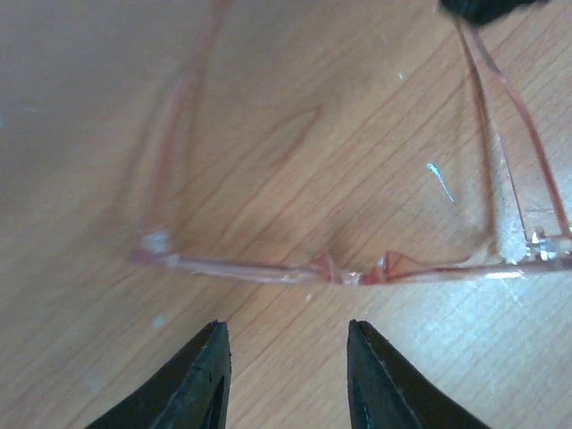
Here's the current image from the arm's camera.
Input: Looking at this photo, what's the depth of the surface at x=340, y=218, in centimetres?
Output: 14
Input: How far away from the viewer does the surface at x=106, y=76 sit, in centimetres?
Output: 14
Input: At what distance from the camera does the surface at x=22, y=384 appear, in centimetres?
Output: 14
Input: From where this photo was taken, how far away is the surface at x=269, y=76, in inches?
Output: 6
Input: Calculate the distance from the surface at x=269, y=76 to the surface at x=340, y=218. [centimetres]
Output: 7
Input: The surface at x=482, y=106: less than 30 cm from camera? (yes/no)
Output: Yes.
